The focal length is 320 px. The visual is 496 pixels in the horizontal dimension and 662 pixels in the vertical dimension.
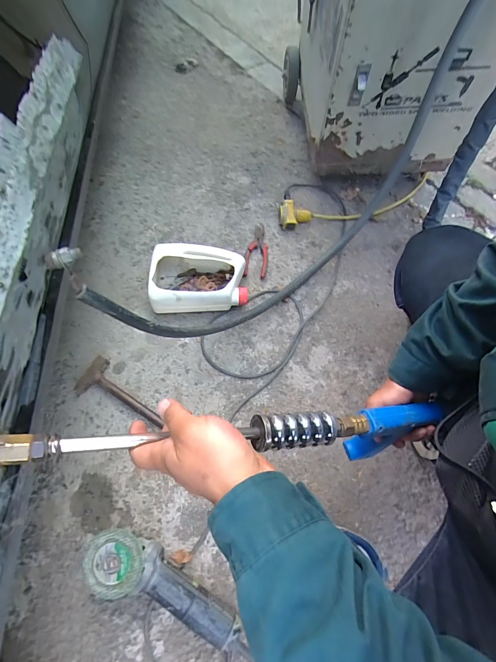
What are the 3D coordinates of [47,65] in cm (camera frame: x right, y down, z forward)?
(-27.4, -36.4, 44.3)

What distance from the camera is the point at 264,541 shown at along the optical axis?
21.0 cm

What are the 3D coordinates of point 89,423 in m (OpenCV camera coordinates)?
(-0.343, 0.199, 0.698)

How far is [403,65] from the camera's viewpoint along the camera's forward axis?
2.120 ft

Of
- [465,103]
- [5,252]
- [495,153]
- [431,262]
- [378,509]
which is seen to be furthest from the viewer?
[495,153]

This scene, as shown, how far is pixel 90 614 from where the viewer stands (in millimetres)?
578

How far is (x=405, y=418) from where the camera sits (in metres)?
0.461

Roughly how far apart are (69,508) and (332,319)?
70.7 centimetres

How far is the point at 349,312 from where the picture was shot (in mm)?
825

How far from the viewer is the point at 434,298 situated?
0.518 meters

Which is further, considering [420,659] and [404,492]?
[404,492]

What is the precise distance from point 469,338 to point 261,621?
38.3 cm

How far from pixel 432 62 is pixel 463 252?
430 mm

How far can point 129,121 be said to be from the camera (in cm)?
108.2

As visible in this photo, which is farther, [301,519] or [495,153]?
[495,153]

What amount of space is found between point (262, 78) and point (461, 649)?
1.455 metres

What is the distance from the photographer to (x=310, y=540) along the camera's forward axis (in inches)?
8.49

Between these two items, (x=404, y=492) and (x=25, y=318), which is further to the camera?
(x=404, y=492)

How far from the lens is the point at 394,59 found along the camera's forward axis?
636mm

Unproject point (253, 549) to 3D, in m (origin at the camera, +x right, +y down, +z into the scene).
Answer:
(0.003, 0.141, 0.209)

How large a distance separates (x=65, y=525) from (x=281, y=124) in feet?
4.095

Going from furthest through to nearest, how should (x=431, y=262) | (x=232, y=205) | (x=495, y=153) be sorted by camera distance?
(x=495, y=153)
(x=232, y=205)
(x=431, y=262)

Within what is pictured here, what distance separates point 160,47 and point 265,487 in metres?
1.690
